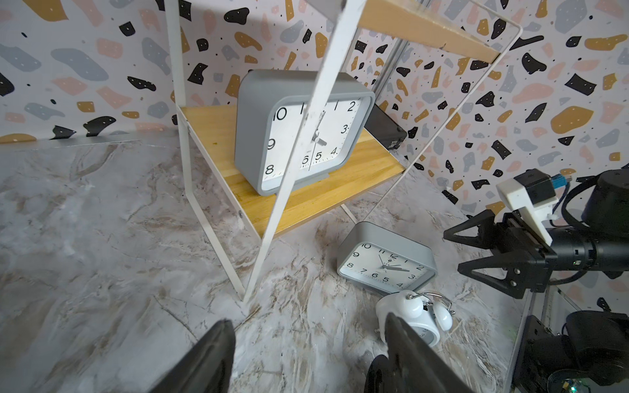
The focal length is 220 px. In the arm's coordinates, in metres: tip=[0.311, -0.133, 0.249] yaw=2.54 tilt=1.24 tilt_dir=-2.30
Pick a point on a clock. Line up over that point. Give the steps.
Clock: at (383, 261)
Spot straight below the gripper: (243, 390)
Error right in the image ≈ 0.184 m
Error up in the image ≈ 0.153 m
Image right, in the arm's axes = (cos(yaw), sin(yaw)) = (cos(2.54), sin(2.54)) = (-0.824, 0.566)
Image up, in the arm's axes = (-sin(yaw), cos(yaw)) = (-0.566, -0.824)
Move = error right * image right + error up * image up = 0.184 * (-0.824, 0.566) + 0.153 * (-0.566, -0.824) = (-0.238, -0.022) m
Target = tip + move = (0.311, -0.133) + (-0.238, -0.022) = (0.073, -0.155) m
Length of the move = sqrt((-0.238)^2 + (-0.022)^2) = 0.239 m
Lined up to begin with (within 0.02 m)? 0.239 >= 0.02, so no
